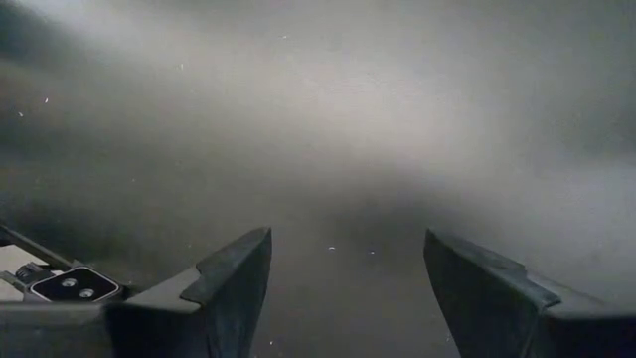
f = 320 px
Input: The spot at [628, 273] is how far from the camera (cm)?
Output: about 18.9cm
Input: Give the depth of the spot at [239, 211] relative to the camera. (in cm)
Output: about 24.2cm
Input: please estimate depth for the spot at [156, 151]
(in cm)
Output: about 25.6cm
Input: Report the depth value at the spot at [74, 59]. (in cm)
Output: about 27.2cm
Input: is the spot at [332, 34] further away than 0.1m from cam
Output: yes
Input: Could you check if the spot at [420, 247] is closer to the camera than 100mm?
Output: no
